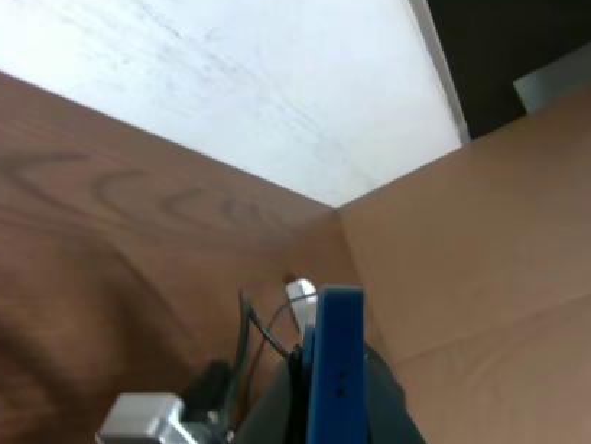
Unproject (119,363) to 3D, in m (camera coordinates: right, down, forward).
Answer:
(-0.155, 0.125, 0.427)

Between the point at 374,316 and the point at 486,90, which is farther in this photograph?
the point at 374,316

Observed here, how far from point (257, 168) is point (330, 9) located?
0.368 m

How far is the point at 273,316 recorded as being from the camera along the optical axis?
2.324 ft

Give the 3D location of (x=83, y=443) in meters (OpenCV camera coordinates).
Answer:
(-0.160, 0.167, 0.367)

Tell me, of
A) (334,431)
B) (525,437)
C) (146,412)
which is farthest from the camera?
(525,437)

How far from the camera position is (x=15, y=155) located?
1.393 ft

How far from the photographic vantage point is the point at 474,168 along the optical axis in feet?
3.471

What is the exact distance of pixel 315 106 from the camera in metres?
0.699

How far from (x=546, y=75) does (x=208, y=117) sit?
79.0 cm

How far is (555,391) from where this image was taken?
0.923m

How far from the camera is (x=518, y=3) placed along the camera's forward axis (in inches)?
28.81

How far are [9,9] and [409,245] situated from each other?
0.913 meters

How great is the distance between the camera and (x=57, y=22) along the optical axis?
416mm

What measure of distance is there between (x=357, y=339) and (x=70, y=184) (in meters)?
0.449

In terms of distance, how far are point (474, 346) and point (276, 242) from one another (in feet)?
1.726

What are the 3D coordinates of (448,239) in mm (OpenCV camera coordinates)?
(358, 40, 1072)

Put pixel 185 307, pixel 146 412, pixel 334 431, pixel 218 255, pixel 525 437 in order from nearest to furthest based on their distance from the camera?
pixel 334 431, pixel 146 412, pixel 185 307, pixel 218 255, pixel 525 437

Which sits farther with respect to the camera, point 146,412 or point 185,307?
point 185,307

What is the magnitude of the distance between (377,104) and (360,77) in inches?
4.03

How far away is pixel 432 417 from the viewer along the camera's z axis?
103.7 cm

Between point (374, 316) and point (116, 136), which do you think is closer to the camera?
point (116, 136)

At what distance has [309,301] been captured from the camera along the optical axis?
30.15 inches
